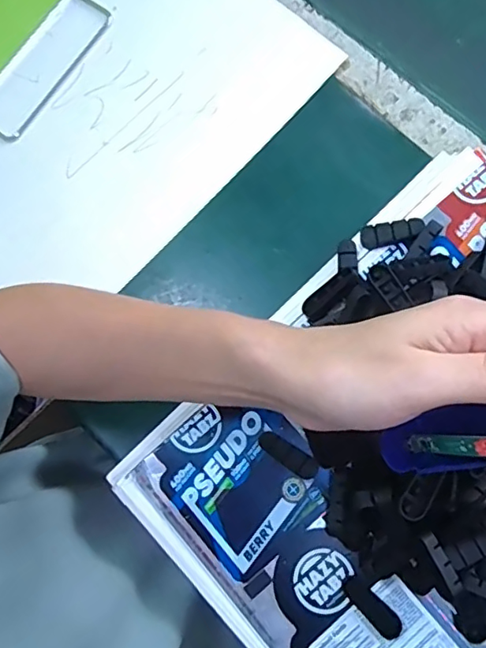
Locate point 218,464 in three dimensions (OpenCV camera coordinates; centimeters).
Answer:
(-1.8, 10.5, 40.7)

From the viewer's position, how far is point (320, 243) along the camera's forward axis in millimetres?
443

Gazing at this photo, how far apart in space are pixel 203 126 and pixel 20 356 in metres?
0.258

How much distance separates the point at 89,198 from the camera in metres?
0.479

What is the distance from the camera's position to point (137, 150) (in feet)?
1.577

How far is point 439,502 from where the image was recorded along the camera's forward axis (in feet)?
1.090

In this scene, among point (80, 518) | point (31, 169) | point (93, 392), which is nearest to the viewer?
point (93, 392)

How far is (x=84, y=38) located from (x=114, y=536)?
0.433 m

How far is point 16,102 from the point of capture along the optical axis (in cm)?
49.7

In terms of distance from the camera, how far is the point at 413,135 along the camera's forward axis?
1.499ft

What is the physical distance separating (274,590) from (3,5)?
498 millimetres

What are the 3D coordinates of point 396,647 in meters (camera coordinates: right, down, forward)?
(0.106, 0.225, 0.370)

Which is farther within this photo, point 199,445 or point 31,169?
point 31,169

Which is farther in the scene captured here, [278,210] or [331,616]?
[278,210]

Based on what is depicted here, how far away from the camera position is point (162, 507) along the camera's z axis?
1.317ft

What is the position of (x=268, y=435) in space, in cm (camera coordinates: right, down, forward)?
(1.9, 8.3, 40.7)

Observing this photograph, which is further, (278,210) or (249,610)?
(278,210)

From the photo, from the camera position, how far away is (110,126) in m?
0.485

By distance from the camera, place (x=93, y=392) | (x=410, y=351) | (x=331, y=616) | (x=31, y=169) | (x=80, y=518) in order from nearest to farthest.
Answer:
(x=410, y=351) < (x=93, y=392) < (x=331, y=616) < (x=80, y=518) < (x=31, y=169)

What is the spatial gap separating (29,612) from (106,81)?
420 millimetres

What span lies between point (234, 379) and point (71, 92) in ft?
1.156

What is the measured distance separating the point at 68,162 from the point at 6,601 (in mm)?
342

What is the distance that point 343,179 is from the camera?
0.454 meters
